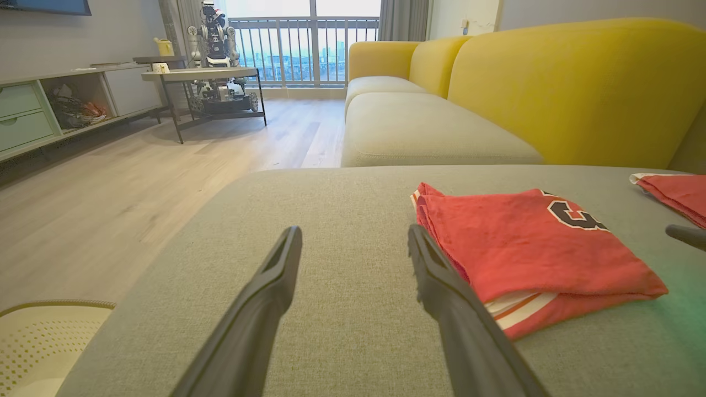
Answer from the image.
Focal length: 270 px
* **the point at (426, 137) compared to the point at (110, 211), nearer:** The point at (426, 137)
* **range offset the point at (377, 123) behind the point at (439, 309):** 82.2 centimetres
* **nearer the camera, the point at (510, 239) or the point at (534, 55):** The point at (510, 239)
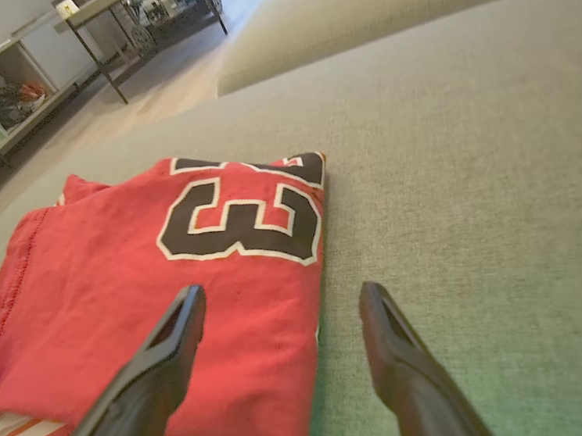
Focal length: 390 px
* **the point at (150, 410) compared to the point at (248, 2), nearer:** The point at (150, 410)
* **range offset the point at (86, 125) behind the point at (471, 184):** 197.3 centimetres
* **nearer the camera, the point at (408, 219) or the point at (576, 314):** The point at (576, 314)
